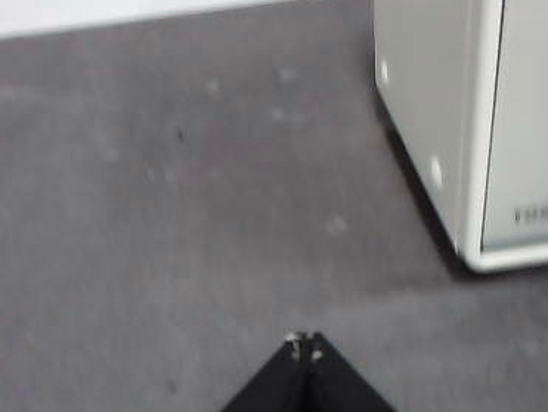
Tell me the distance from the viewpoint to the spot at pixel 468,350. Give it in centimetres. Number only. 31.0
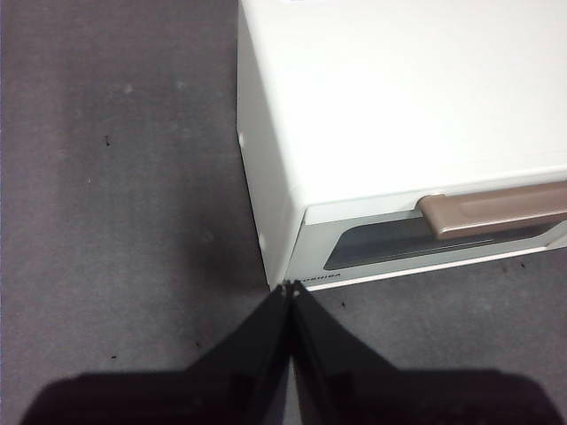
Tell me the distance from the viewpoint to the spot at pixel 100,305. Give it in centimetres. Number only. 38.3
